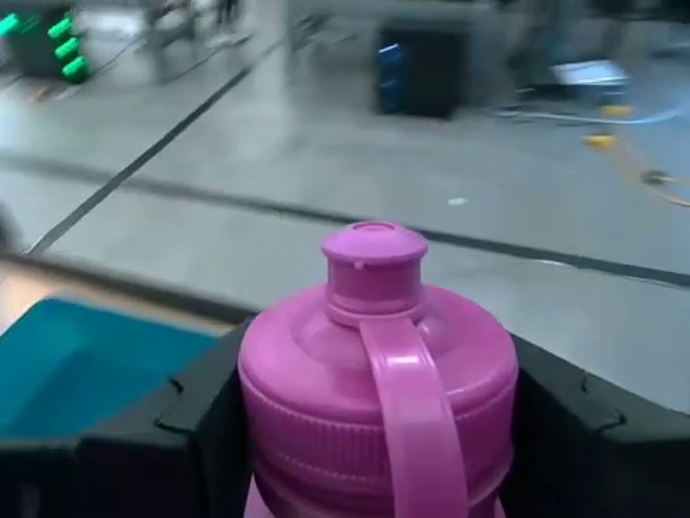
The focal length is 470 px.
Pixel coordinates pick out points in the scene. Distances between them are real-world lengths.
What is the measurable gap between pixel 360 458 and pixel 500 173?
97.22 inches

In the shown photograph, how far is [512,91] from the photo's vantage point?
120.46 inches

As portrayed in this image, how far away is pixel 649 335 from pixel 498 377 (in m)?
1.896

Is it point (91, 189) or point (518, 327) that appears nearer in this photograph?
point (518, 327)

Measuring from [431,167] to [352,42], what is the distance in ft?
4.936

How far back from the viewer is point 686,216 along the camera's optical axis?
2.140 meters

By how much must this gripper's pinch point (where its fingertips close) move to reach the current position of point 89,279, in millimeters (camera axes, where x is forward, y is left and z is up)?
(423, 305, -7)

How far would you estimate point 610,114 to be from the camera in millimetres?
2862

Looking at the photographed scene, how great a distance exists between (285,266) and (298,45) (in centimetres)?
187.9

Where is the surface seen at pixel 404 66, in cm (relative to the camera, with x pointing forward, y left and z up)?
(262.7, -33.2, 107.8)

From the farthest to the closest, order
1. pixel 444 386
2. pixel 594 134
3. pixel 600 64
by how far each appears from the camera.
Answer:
pixel 600 64
pixel 594 134
pixel 444 386

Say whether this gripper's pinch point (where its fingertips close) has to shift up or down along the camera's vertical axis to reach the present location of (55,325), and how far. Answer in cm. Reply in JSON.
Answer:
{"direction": "down", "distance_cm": 4.8}

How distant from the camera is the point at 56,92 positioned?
9.910 feet

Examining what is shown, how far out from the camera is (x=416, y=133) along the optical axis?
2.657 metres

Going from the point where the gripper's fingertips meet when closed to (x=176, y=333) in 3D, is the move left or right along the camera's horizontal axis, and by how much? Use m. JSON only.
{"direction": "left", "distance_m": 0.160}

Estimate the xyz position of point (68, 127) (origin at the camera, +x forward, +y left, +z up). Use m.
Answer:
(2.664, 1.639, 0.778)

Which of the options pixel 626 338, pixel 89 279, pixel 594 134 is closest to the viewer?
pixel 89 279

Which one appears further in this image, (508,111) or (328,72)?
(328,72)

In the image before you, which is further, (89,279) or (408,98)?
(408,98)

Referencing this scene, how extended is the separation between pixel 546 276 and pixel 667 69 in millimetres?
2561

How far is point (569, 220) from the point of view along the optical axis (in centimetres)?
209.3

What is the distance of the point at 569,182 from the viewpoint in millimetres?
2322

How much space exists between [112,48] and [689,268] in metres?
3.834

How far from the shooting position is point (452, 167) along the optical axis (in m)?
2.391

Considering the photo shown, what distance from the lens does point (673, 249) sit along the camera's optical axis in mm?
1978

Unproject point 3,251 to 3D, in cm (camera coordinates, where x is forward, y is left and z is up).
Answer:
(56.4, 43.1, 1.0)

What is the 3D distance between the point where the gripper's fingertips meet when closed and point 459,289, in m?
1.715
